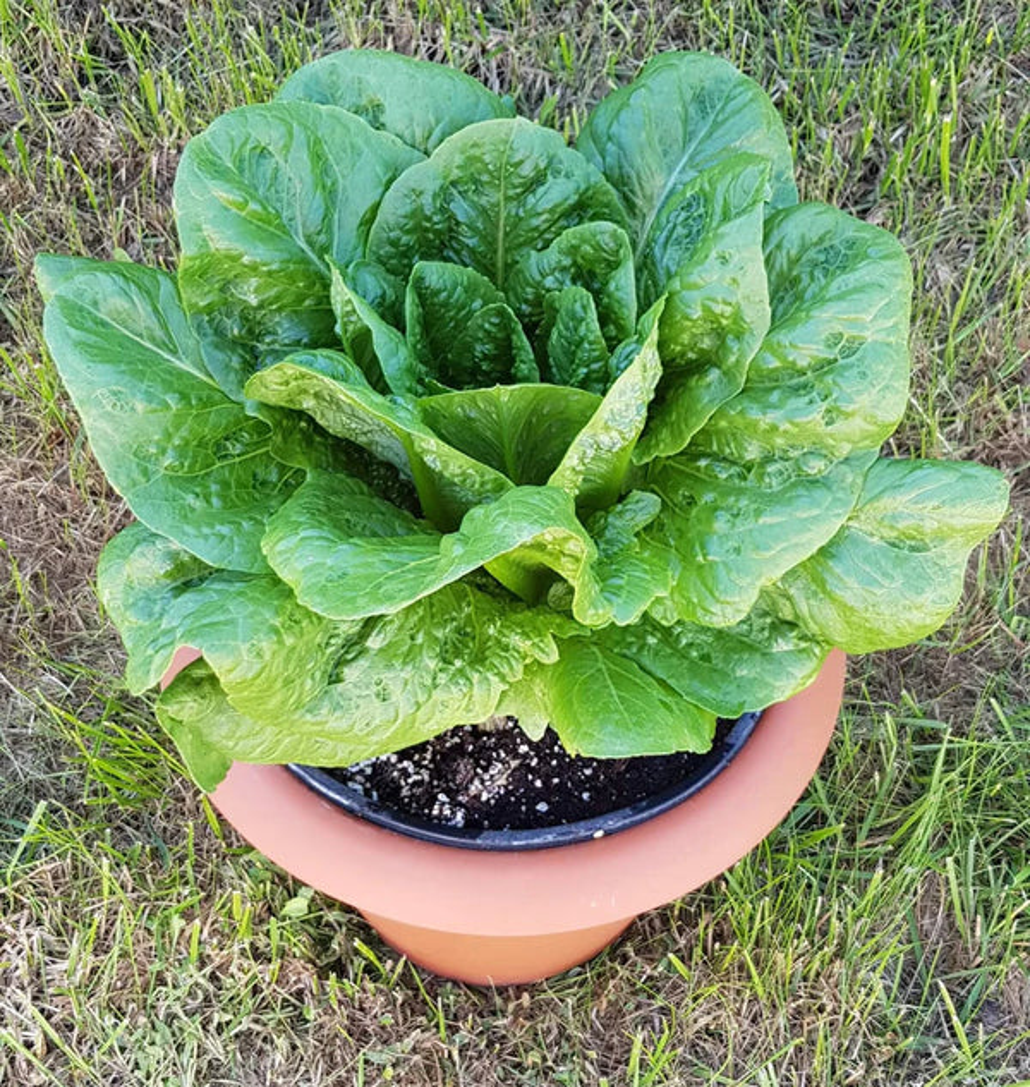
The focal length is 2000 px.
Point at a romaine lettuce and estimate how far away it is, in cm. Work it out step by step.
Location: (505, 421)
Opposite edges: (72, 400), (999, 476)
Size in the image = √((999 − 72)² + (476 − 400)²) = 930 px
Actual size ≈ 38.3 cm
Depth = focal length × actual size ÷ size in the image = 2000 × 38.3 ÷ 930 = 82.4 cm
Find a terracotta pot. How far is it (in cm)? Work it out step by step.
Location: (531, 883)
Opposite edges: (263, 852), (799, 795)
Size in the image = √((799 − 263)² + (852 − 795)²) = 539 px
Actual size ≈ 24.4 cm
Depth = focal length × actual size ÷ size in the image = 2000 × 24.4 ÷ 539 = 90.5 cm
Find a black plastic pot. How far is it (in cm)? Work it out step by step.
Location: (543, 833)
Opposite edges: (320, 795), (735, 754)
Size in the image = √((735 − 320)² + (795 − 754)²) = 417 px
Actual size ≈ 19.1 cm
Depth = focal length × actual size ÷ size in the image = 2000 × 19.1 ÷ 417 = 91.6 cm
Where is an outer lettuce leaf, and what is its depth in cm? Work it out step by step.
Location: (378, 684)
Opposite edges: (175, 735), (550, 632)
Size in the image = √((550 − 175)² + (735 − 632)²) = 389 px
Actual size ≈ 16.1 cm
Depth = focal length × actual size ÷ size in the image = 2000 × 16.1 ÷ 389 = 82.8 cm
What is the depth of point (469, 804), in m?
0.944
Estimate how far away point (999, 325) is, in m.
1.249
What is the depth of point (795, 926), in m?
1.054
